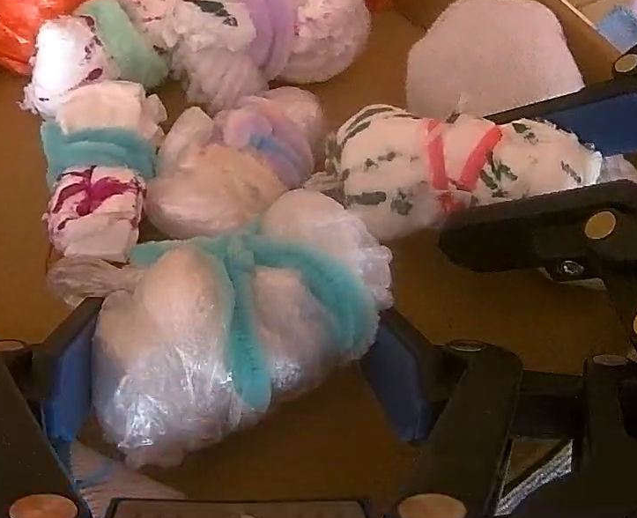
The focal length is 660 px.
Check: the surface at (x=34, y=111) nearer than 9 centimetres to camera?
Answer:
no
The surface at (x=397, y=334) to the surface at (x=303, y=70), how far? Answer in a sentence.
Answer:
The distance of the surface at (x=397, y=334) from the surface at (x=303, y=70) is about 12.7 centimetres.
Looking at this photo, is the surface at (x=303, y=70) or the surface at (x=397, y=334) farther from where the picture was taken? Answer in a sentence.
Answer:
Of the surface at (x=303, y=70) and the surface at (x=397, y=334), the more distant from the viewpoint is the surface at (x=303, y=70).
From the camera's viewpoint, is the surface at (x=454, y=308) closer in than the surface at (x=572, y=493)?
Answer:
no
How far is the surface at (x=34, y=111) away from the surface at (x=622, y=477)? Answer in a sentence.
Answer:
The direct distance between the surface at (x=34, y=111) and the surface at (x=622, y=477) works out to 20.7 centimetres.
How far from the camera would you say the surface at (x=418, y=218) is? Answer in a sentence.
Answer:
From where the picture was taken, the surface at (x=418, y=218) is about 18.0 centimetres away.
